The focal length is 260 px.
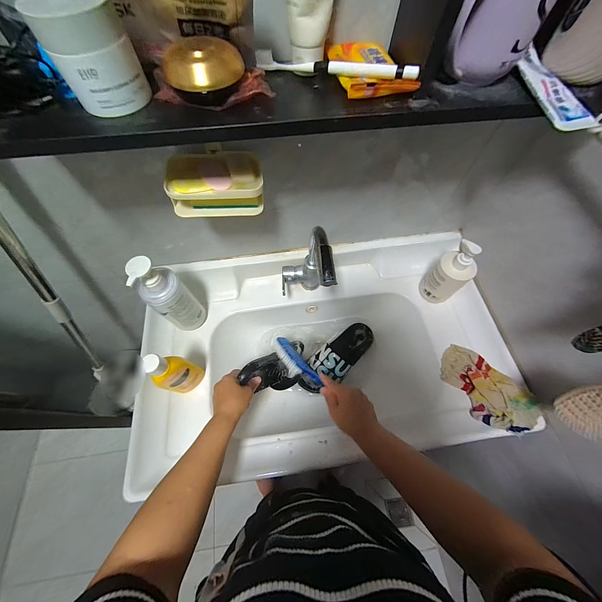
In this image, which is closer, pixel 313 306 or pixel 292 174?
pixel 292 174

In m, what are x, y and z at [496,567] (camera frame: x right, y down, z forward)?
(0.216, 0.294, 0.281)

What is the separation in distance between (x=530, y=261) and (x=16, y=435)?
6.755 feet

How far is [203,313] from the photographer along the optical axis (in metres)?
0.624

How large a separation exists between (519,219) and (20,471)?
2.073 metres

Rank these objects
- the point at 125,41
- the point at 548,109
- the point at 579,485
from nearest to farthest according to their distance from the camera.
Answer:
the point at 125,41 → the point at 548,109 → the point at 579,485

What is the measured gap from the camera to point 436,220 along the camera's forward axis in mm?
678

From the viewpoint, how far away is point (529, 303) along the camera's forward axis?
524 mm

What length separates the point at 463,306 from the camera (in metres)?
0.641

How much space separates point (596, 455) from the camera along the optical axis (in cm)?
43.2

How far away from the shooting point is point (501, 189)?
1.780 feet

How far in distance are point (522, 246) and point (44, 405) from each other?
2.050 metres

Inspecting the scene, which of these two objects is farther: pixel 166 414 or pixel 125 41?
pixel 166 414

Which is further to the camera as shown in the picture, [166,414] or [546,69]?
[166,414]

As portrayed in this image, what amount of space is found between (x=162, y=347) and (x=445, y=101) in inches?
26.60

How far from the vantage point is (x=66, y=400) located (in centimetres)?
137.6

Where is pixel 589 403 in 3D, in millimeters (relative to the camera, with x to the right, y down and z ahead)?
(406, 145, 359)

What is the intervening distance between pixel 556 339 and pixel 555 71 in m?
0.424

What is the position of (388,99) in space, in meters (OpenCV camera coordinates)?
(0.095, -0.219, 0.278)

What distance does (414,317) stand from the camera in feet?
2.139

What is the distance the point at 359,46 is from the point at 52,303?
0.722 meters

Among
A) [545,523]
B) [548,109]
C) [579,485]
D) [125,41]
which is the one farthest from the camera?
[545,523]

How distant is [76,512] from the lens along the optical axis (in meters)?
1.197
